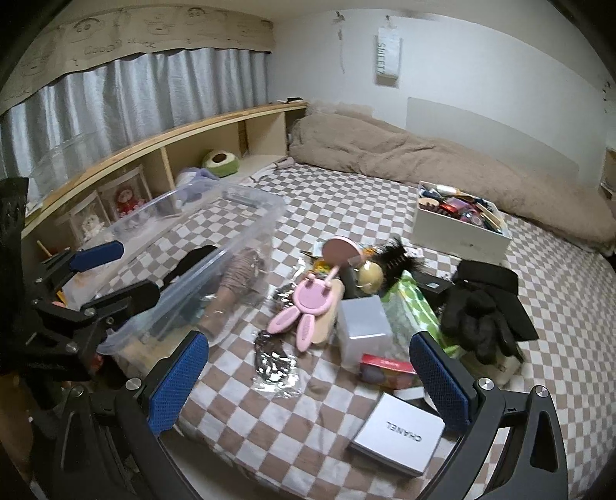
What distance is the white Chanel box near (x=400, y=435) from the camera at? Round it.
roughly 24 cm
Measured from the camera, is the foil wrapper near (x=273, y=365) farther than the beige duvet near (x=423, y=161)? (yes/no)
no
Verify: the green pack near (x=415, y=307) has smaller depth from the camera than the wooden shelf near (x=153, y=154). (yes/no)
yes
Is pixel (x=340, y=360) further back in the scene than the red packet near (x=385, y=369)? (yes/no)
yes
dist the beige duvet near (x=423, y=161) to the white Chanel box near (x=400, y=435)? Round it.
roughly 106 cm
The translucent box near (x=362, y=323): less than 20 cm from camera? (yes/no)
no
